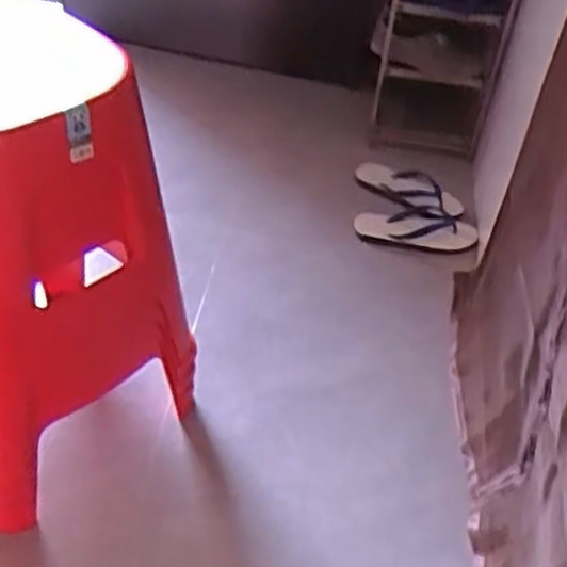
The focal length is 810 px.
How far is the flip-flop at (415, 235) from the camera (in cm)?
169.9
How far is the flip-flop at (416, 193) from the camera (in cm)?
177.1
